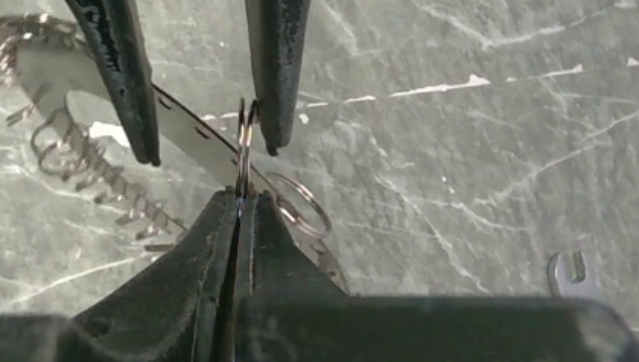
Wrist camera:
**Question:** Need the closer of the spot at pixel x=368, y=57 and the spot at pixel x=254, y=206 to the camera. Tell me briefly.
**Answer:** The spot at pixel x=254, y=206 is nearer the lens.

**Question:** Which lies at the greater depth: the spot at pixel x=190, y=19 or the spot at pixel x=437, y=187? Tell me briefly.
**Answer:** The more distant is the spot at pixel x=437, y=187.

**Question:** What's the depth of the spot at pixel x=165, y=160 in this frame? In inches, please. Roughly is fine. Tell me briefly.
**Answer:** Around 16 inches.

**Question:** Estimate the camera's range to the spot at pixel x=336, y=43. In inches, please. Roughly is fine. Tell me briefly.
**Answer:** That's 19 inches.

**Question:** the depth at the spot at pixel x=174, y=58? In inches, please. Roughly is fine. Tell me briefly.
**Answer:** Depth: 17 inches.

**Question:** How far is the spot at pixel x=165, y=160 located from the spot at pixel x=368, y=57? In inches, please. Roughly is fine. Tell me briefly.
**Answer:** It comes to 7 inches.

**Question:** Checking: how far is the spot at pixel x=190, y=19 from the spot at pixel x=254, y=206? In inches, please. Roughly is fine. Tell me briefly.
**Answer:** About 13 inches, straight-line.

